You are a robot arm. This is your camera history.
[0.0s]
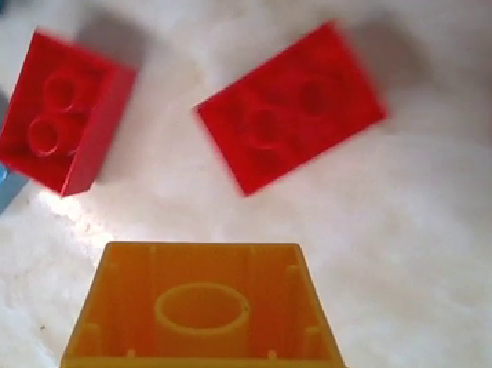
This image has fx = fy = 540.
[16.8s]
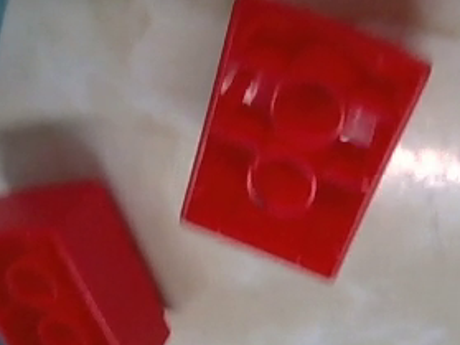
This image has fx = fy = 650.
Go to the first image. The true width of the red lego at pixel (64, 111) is 0.037m.
